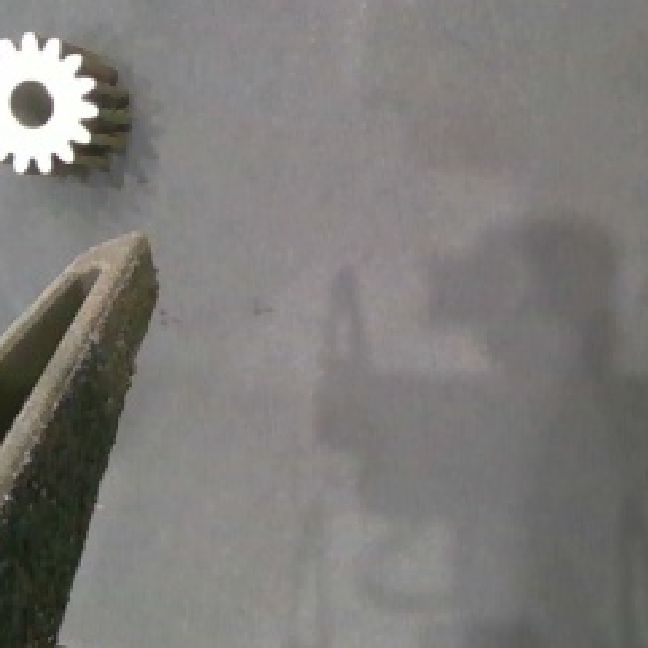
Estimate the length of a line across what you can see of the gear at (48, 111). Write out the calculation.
Physical size: about 4.0 cm
Endpoints: (48, 38), (48, 173)
Size in pixels = 173 - 38 = 135 px
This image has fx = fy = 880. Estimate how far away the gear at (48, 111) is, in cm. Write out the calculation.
Distance = focal length * physical size / size in pixels = 880 * 4.0 / 135 = 26.1 cm
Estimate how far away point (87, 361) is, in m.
0.100
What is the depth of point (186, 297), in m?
0.287
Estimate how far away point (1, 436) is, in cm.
9.5
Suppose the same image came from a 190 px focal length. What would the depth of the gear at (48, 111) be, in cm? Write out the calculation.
Distance = focal length * physical size / size in pixels = 190 * 4.0 / 135 = 5.6 cm
